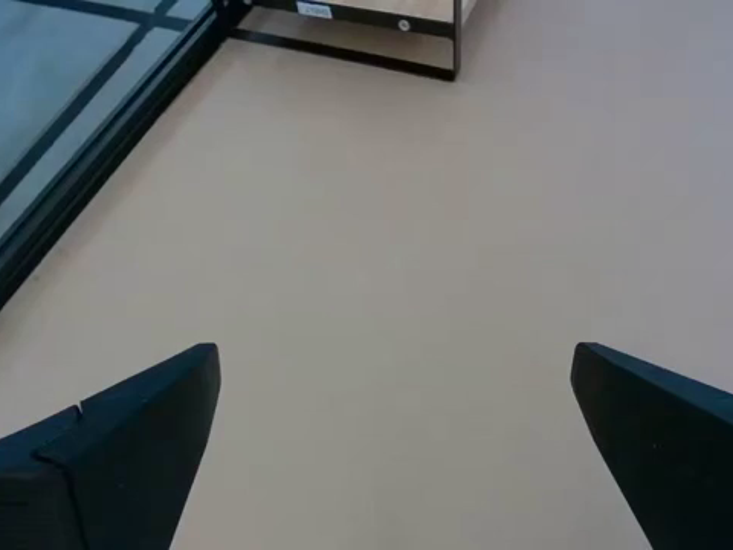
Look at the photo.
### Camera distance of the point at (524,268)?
Approximately 28.5 centimeters

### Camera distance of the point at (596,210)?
Approximately 29.6 centimeters

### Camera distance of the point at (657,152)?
Approximately 31.1 centimeters

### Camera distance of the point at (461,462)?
Approximately 24.1 centimeters

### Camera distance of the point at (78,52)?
Approximately 176.1 centimeters

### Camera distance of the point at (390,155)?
Approximately 33.5 centimeters

